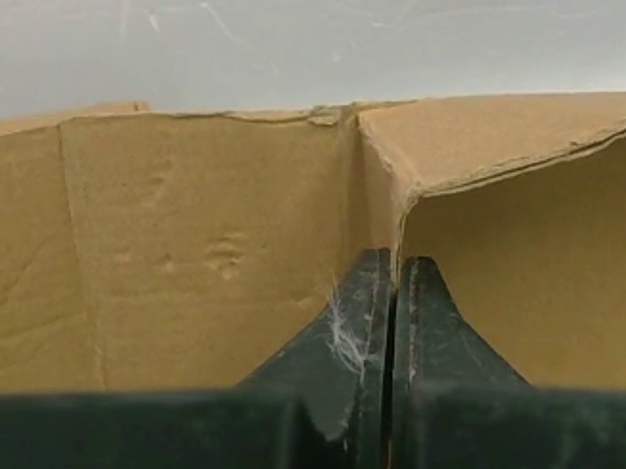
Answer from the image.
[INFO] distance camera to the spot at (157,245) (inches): 8.6
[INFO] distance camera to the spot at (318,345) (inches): 3.9
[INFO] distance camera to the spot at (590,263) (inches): 7.8
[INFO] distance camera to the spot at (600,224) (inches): 7.6
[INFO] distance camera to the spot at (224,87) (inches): 16.6
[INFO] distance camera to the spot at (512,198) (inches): 7.4
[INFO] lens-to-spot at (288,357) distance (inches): 3.8
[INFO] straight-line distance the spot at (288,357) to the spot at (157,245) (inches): 5.1
